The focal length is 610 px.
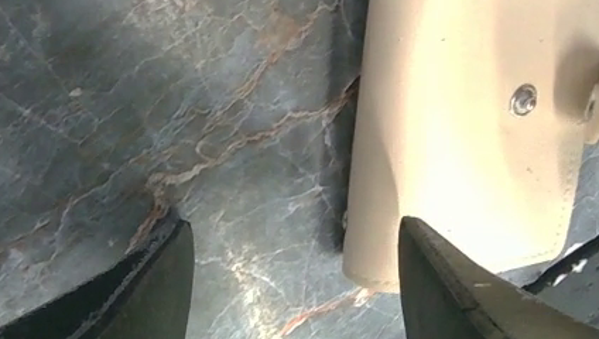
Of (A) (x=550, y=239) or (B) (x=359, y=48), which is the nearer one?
(B) (x=359, y=48)

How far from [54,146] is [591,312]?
25.3 cm

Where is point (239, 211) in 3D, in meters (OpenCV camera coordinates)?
(-0.016, 0.011, 0.159)

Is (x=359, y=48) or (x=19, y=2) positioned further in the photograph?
(x=359, y=48)

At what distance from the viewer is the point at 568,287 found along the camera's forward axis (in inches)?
10.36

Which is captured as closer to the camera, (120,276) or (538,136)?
(120,276)

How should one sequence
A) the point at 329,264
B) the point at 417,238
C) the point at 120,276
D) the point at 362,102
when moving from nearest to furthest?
1. the point at 120,276
2. the point at 417,238
3. the point at 362,102
4. the point at 329,264

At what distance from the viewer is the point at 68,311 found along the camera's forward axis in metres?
0.09

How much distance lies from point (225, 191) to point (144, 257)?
42mm

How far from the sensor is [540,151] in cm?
17.0

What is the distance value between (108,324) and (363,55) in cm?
9.3

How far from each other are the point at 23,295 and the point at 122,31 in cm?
6.3

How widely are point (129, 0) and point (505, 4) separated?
3.42 inches

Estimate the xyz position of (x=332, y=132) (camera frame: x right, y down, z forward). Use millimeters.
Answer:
(9, -10, 165)

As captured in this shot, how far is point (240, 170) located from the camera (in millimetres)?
154

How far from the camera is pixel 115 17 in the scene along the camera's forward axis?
0.12 meters

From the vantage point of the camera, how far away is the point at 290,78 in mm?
151

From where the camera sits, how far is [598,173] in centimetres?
24.1

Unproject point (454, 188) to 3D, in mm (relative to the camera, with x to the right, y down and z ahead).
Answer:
(41, 5, 162)

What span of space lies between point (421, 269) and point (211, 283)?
0.07 m

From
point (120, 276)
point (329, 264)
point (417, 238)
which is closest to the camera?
point (120, 276)

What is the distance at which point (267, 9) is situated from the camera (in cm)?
14.1

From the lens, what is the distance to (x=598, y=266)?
0.884 ft
